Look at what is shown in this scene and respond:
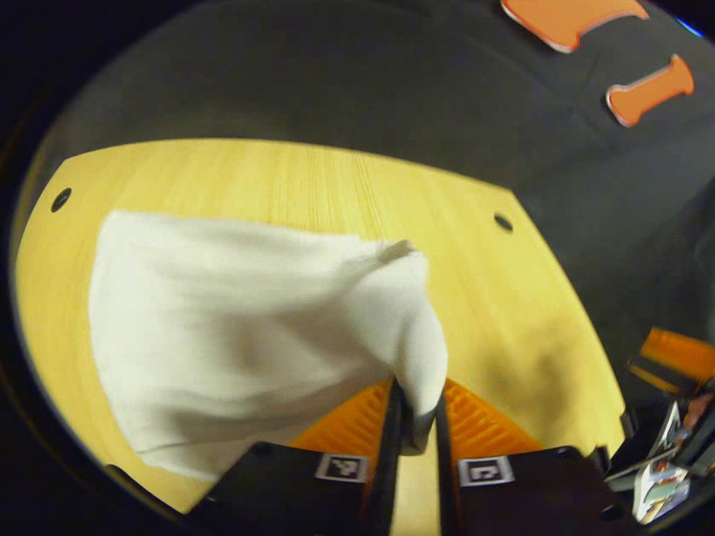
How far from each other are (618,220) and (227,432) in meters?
0.917

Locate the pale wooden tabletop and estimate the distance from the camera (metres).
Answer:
(474, 244), 0.395 metres

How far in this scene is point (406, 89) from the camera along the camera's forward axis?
31.6 cm

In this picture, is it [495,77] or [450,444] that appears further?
[495,77]

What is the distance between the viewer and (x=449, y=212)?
42.1 cm

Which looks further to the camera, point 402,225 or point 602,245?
point 602,245

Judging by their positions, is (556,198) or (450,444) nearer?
(450,444)

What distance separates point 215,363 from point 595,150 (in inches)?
26.72

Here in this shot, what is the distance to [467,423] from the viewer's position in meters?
0.081

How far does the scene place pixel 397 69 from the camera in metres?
0.280

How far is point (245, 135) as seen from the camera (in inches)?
15.20

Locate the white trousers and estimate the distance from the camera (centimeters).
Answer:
(235, 329), 19.0 centimeters

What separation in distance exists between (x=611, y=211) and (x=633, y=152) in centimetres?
24.3

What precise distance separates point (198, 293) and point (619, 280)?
3.813 feet

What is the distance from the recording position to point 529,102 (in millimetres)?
290

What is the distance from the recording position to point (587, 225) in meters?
0.526

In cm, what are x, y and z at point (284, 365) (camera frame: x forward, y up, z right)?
(17.6, -7.5, -5.4)

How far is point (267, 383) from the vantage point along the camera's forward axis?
0.165m

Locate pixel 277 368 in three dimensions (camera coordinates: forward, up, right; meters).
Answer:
(0.174, -0.077, -0.059)
